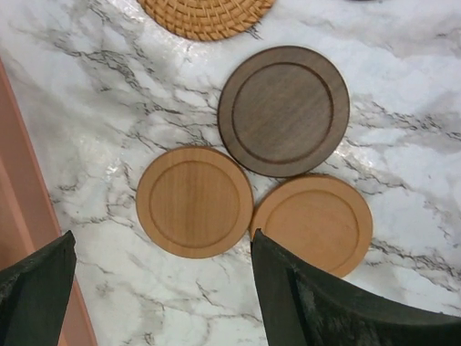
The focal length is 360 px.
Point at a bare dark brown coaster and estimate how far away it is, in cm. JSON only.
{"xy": [282, 111], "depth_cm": 24.8}
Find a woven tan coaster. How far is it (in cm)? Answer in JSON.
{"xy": [198, 6], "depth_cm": 23.7}
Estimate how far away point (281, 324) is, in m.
0.11
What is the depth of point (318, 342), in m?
0.08
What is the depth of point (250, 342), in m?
0.31
